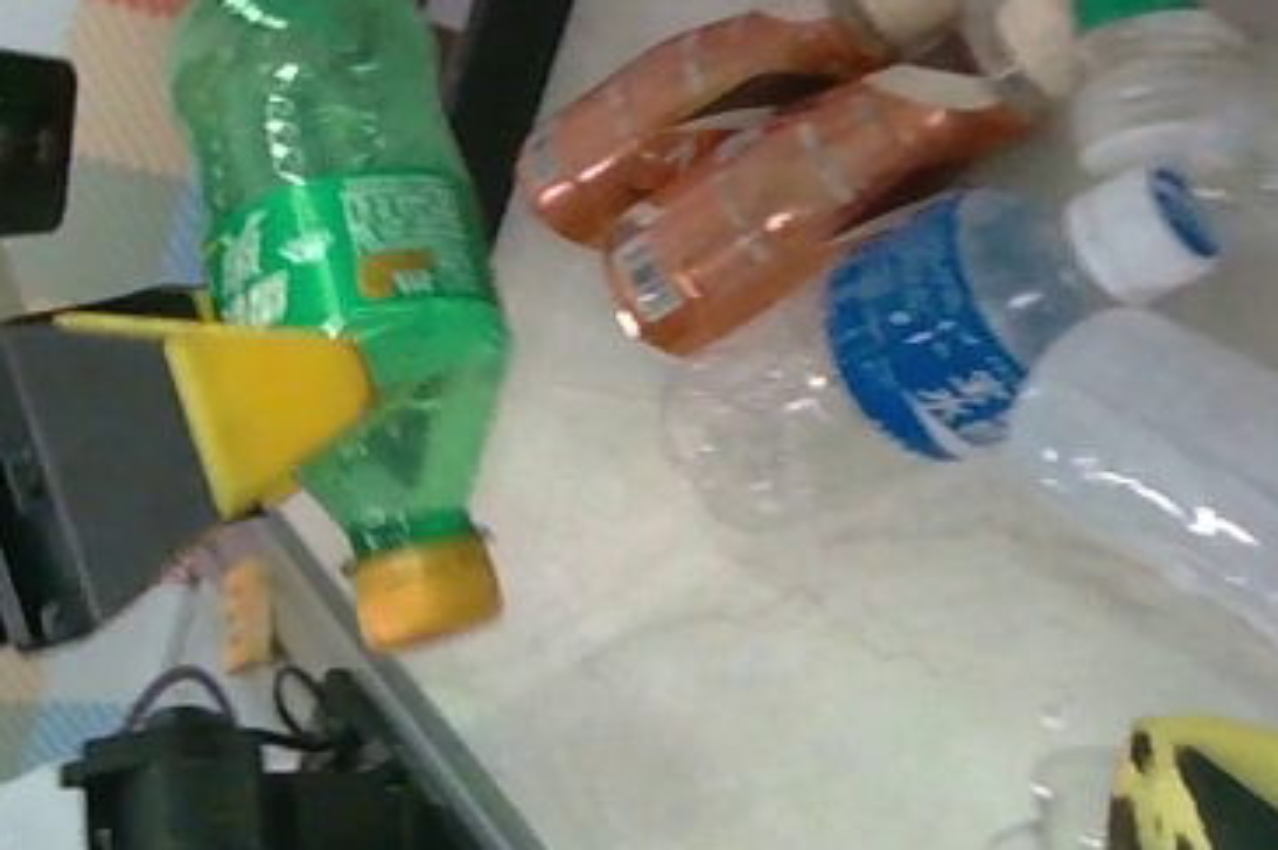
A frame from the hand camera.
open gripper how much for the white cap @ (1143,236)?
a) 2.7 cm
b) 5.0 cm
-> a) 2.7 cm
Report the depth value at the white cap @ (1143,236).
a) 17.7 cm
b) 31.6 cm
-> b) 31.6 cm
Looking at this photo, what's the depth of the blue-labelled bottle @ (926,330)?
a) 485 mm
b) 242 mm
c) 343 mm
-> c) 343 mm
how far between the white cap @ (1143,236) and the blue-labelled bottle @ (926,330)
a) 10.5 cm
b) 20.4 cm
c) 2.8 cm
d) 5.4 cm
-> d) 5.4 cm
